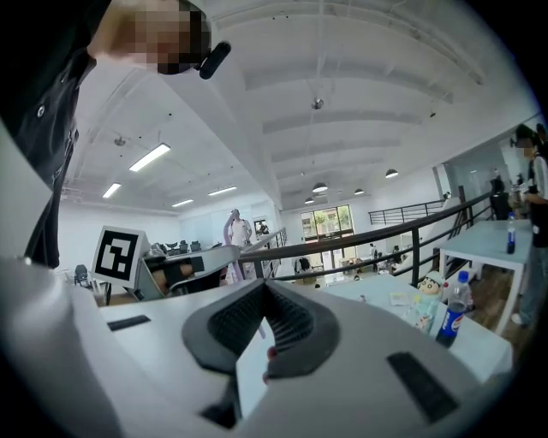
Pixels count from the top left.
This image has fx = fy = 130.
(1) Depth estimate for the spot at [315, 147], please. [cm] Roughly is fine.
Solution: 415 centimeters.
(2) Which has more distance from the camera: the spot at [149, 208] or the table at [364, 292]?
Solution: The spot at [149, 208].
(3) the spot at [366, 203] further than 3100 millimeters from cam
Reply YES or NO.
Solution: YES.
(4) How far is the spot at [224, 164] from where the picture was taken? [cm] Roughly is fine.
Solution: 442 centimeters.
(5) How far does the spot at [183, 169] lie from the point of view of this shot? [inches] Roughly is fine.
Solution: 158 inches.
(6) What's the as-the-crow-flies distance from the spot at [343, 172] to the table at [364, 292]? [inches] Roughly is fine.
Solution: 279 inches.
